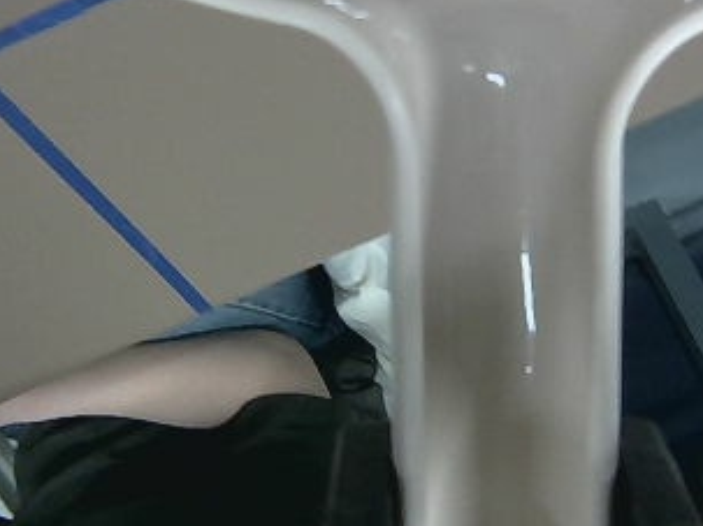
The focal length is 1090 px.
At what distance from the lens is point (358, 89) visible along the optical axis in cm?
54.5

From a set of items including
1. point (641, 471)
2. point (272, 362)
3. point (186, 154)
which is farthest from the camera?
point (272, 362)

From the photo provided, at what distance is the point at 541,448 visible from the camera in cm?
14.1

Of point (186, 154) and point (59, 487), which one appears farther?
point (59, 487)

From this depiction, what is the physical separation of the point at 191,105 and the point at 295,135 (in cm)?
6.0

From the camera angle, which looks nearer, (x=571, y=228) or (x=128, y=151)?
(x=571, y=228)

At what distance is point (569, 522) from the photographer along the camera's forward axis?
14.0 cm

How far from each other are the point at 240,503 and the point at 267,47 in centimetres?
53.2

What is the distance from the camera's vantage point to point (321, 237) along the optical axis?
0.633 metres

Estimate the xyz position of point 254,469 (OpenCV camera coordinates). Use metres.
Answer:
(-0.084, 0.179, 0.960)

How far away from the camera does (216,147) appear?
1.818 feet

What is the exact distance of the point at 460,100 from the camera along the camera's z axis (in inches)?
5.62

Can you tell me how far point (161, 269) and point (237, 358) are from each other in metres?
0.360

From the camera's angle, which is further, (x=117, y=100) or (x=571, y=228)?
(x=117, y=100)

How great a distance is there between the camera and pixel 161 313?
654 mm

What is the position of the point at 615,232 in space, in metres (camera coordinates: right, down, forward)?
(0.034, -0.004, 0.139)

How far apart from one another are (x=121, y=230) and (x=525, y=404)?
1.543ft

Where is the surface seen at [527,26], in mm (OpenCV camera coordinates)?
(24, -32, 143)

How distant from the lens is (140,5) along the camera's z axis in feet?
1.558

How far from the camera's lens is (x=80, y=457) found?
1.037 metres

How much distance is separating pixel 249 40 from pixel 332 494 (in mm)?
398

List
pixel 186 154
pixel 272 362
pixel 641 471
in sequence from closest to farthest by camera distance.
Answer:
pixel 641 471 < pixel 186 154 < pixel 272 362

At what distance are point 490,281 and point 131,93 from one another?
0.400 metres
